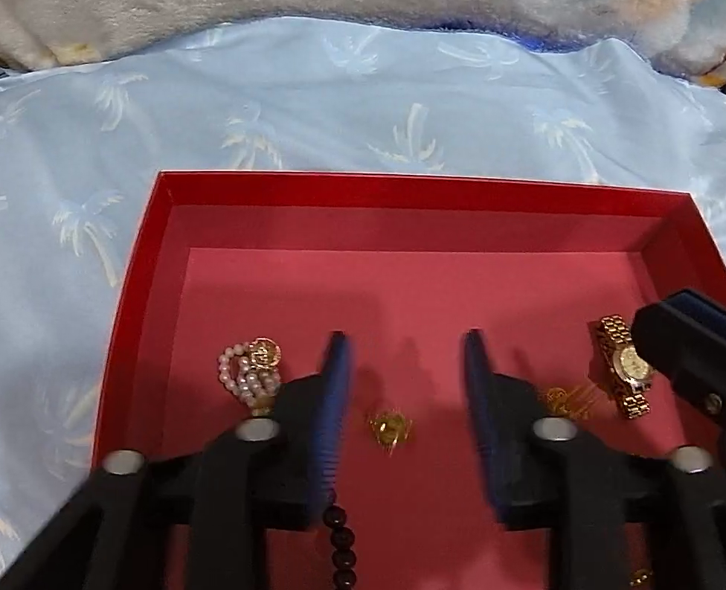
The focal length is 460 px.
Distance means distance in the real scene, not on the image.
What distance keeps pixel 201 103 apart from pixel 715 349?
25.1 cm

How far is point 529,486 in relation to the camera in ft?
0.23

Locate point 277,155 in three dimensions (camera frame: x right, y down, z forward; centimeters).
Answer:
(-4.2, -6.6, 21.0)

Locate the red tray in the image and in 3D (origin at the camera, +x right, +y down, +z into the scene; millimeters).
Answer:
(160, 262), at (-78, -10, 163)

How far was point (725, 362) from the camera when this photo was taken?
0.278 ft

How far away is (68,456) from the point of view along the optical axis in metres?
0.15

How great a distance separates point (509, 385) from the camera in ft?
0.31

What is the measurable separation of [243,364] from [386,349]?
0.186ft

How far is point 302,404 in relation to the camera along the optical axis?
95 mm

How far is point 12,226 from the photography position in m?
0.18

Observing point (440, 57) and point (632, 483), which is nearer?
point (632, 483)

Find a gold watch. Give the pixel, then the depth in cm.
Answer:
(625, 366), 17.2 cm

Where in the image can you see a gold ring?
(392, 429)

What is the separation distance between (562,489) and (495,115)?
205mm

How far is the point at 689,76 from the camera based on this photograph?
27.7 cm

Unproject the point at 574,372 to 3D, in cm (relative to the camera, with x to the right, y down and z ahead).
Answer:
(9.1, 3.6, 18.3)

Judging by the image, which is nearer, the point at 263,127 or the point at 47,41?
the point at 263,127

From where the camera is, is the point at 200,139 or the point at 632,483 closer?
the point at 632,483

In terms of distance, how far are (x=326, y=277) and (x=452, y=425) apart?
0.266 feet

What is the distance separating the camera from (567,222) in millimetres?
190

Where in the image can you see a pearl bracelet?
[249,373]
